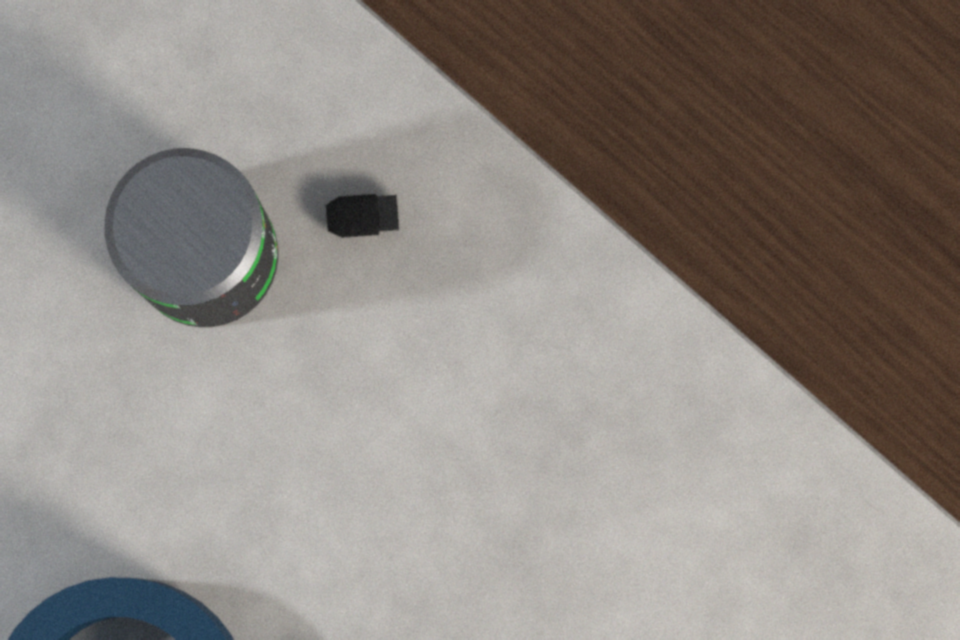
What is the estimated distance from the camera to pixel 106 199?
1.546m

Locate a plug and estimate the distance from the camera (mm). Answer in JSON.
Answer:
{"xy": [362, 215], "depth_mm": 1532}

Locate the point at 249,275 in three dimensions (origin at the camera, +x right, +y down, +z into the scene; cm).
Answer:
(-9.7, -1.9, 143.8)

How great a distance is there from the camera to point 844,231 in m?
2.288

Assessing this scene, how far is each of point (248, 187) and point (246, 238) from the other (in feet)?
0.072

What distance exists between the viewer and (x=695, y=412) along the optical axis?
5.047 feet

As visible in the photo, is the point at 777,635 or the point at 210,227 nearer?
the point at 210,227

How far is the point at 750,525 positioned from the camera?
153.4cm

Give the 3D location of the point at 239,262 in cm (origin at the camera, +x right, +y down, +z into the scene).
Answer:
(-10.0, -2.4, 142.1)

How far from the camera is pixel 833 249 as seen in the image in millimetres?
2287

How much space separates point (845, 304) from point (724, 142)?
0.444 ft

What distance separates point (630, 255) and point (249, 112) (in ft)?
0.604

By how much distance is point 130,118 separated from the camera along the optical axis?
5.083ft

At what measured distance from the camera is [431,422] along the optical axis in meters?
1.538

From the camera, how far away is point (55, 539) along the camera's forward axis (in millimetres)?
1533

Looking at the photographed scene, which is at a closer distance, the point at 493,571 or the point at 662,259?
the point at 493,571

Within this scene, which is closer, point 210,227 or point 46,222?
point 210,227

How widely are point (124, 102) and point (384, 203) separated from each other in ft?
0.419
